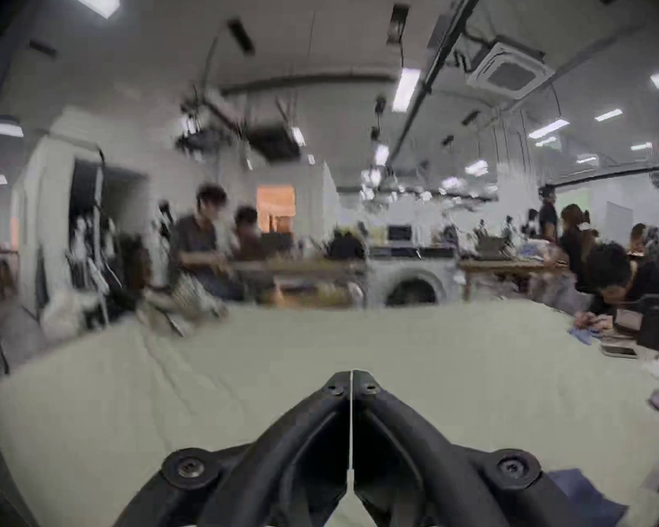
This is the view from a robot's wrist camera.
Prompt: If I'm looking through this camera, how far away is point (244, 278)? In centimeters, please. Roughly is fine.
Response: Approximately 166 cm.

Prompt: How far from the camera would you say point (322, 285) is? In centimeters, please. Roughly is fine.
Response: Approximately 220 cm.

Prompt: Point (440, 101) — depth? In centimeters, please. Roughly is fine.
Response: Approximately 504 cm.

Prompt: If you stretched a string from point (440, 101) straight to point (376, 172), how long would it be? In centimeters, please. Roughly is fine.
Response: Approximately 319 cm.

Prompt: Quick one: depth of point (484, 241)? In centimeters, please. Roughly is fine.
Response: Approximately 160 cm.

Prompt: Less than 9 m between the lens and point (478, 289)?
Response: Yes.

